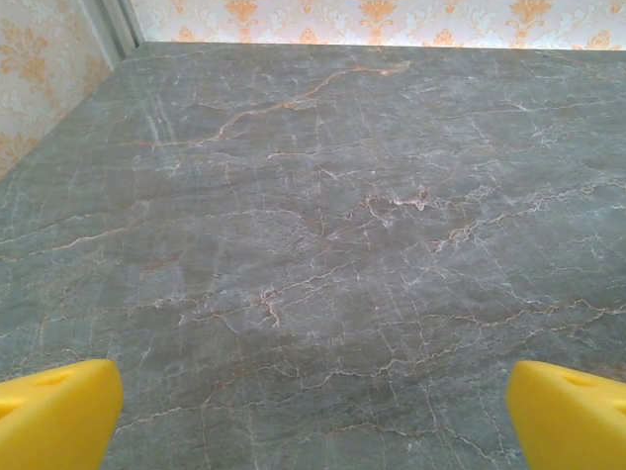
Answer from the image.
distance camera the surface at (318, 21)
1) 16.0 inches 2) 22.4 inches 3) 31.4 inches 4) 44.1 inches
1) 16.0 inches
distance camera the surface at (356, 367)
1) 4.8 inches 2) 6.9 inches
2) 6.9 inches
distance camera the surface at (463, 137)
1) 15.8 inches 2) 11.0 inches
2) 11.0 inches
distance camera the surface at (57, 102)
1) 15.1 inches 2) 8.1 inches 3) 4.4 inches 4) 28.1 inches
1) 15.1 inches
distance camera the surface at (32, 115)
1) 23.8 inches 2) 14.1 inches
2) 14.1 inches
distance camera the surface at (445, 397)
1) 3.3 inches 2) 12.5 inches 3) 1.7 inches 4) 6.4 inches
4) 6.4 inches
